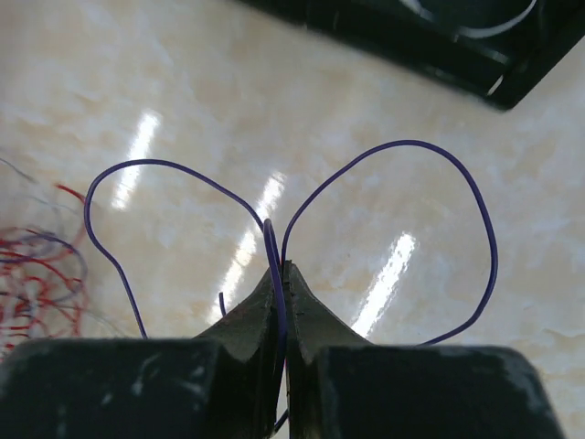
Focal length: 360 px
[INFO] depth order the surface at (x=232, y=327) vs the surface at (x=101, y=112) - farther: surface at (x=101, y=112)
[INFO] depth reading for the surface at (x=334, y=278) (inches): 9.4
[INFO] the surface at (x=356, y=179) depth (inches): 9.1
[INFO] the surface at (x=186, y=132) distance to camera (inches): 9.3
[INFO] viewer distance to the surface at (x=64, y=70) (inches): 9.4
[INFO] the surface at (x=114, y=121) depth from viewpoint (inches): 9.4
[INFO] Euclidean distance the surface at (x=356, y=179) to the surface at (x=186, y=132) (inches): 4.6
